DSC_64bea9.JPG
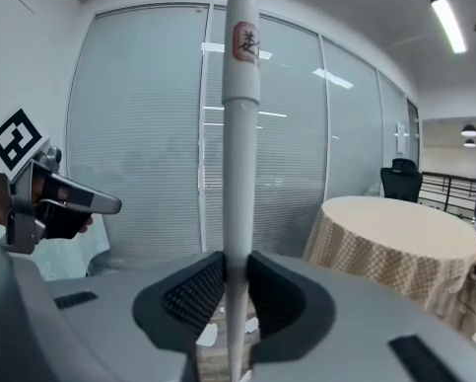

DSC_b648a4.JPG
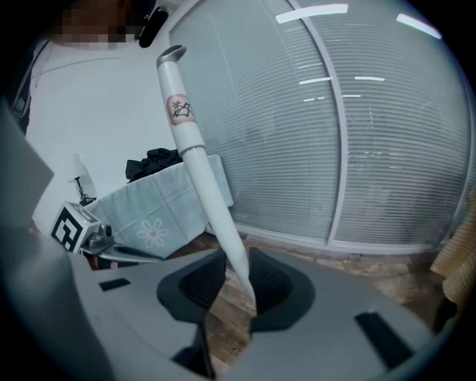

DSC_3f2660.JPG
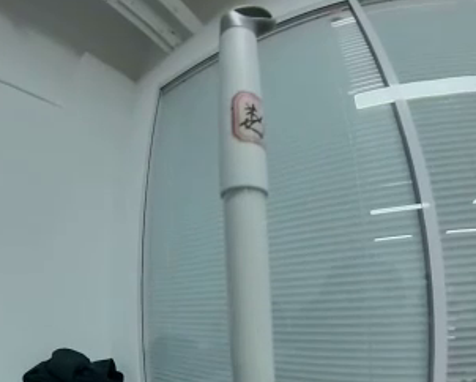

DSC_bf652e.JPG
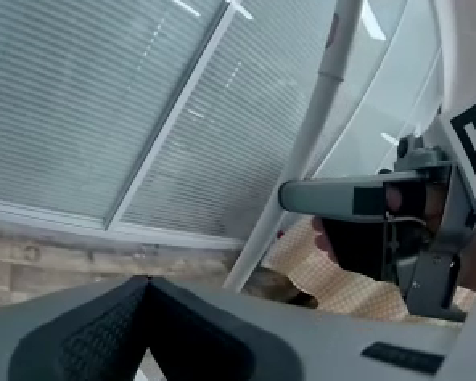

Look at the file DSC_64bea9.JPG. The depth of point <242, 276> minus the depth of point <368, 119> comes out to -1.146 meters.
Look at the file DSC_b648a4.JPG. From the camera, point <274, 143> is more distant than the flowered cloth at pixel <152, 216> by 0.138 meters.
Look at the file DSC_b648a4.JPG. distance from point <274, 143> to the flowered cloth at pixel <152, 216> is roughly 0.746 meters
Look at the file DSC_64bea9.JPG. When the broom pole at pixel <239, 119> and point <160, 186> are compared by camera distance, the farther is point <160, 186>.
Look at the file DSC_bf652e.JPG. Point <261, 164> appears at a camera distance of 1.233 meters.
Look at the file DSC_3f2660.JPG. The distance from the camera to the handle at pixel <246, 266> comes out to 0.099 meters.
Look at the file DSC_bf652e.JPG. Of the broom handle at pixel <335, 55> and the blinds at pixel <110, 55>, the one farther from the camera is the blinds.
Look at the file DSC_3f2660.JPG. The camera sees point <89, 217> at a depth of 1.097 meters.
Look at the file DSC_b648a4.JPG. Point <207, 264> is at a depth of 0.076 meters.
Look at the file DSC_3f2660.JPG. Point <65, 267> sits 0.918 meters from the camera.
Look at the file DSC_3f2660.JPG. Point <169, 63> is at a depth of 1.463 meters.
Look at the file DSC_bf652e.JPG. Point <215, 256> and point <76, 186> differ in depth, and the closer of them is point <76, 186>.
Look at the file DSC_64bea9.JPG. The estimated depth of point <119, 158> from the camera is 0.856 meters.
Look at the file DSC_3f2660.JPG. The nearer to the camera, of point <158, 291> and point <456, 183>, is point <456, 183>.
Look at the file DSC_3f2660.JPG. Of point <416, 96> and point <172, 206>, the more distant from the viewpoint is point <172, 206>.
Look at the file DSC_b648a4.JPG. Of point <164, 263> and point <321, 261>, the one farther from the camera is point <321, 261>.
